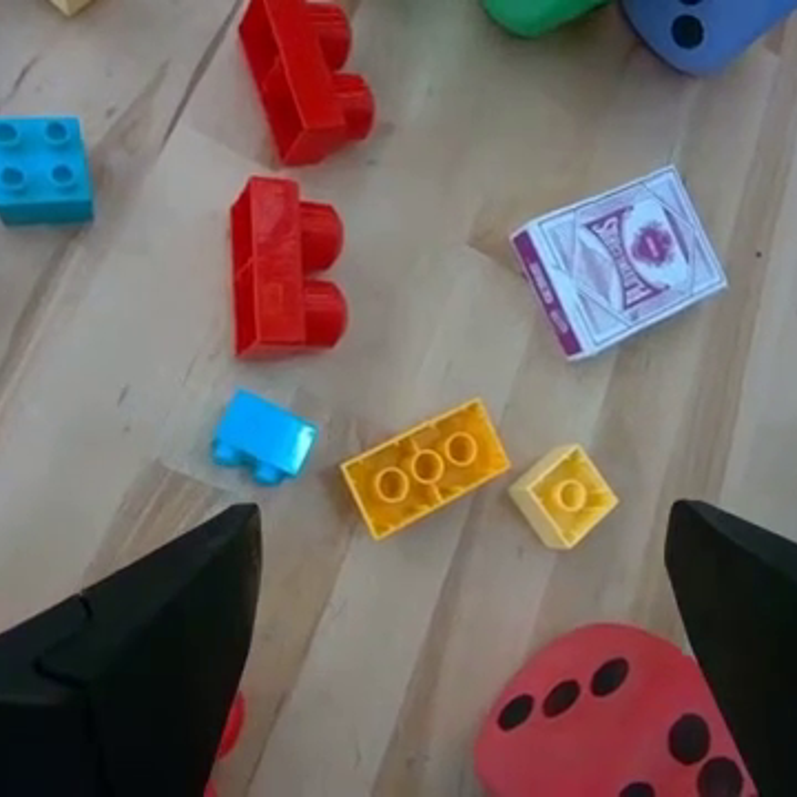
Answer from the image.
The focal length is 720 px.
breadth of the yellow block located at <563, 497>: 4 centimetres
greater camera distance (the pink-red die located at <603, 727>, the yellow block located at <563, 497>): the yellow block
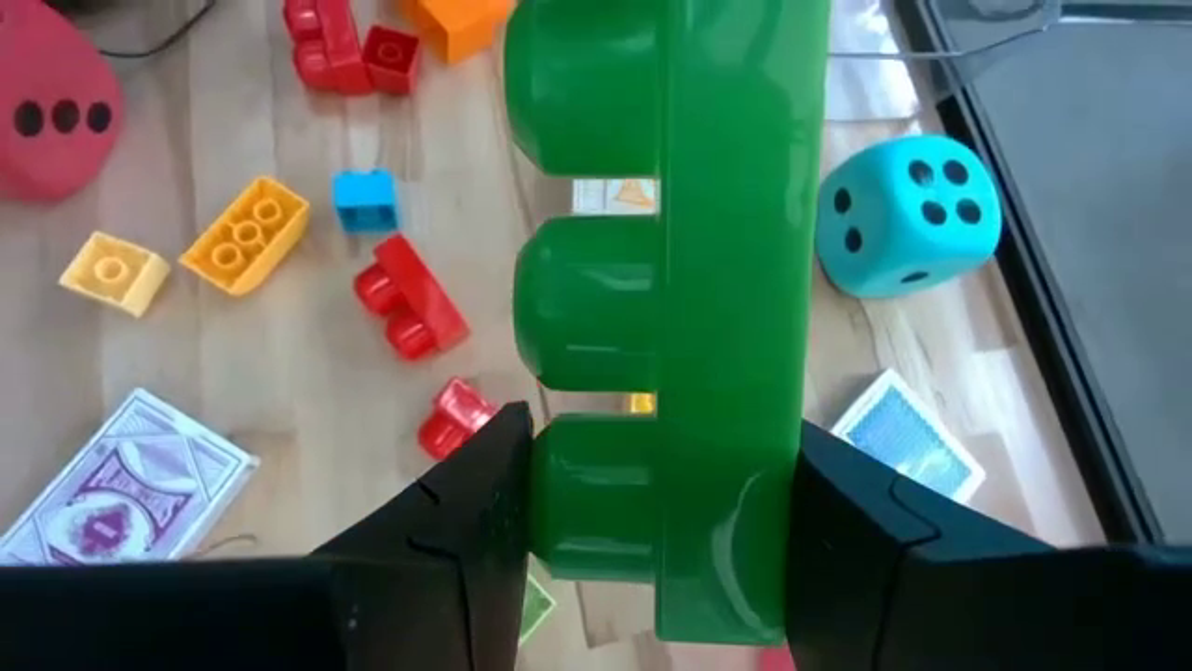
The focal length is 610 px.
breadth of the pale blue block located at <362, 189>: 3 centimetres
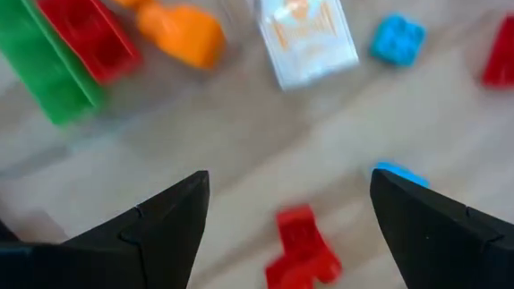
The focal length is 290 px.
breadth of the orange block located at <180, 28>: 3 centimetres
